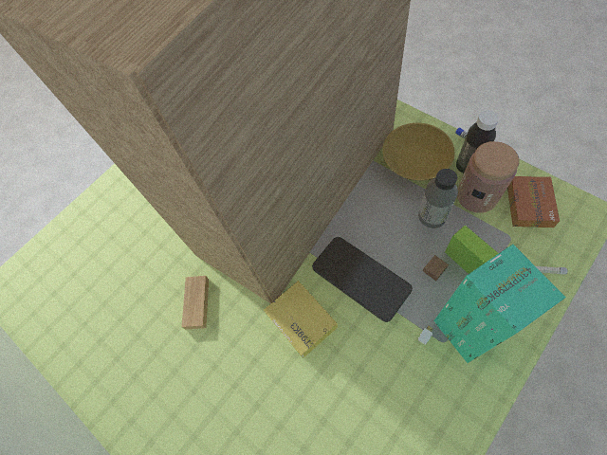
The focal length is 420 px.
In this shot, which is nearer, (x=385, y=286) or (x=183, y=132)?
(x=183, y=132)

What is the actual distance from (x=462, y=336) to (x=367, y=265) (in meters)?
0.184

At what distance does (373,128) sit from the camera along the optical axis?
0.698 metres

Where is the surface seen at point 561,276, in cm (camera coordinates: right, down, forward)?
(40.9, 7.7, 66.0)

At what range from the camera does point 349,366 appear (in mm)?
634

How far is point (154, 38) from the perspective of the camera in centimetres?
26.2

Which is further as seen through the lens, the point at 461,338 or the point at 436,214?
the point at 436,214

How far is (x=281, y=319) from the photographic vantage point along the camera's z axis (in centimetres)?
64.8

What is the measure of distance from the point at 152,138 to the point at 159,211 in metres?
0.275

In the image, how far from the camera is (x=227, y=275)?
715mm

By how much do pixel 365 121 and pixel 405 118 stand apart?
0.216 m

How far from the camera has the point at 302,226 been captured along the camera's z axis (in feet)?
2.049

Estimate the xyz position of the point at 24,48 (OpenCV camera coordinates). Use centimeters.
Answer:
(-21.9, -14.0, 32.7)

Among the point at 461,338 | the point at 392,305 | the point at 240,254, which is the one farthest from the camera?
the point at 392,305

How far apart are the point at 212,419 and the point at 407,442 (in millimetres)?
283

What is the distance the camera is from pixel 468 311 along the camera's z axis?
0.511 metres

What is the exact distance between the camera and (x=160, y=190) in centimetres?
46.1
